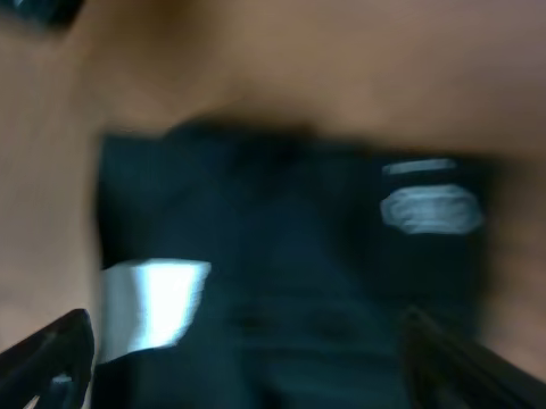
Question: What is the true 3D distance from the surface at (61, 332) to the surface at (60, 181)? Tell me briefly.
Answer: ~11.2 inches

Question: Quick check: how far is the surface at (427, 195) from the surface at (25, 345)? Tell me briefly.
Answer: Around 8.2 inches, point to point.

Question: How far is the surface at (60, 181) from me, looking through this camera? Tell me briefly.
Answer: Somewhere near 12.4 inches.

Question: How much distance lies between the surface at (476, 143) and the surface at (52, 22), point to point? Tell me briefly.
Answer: The distance is about 14.3 inches.

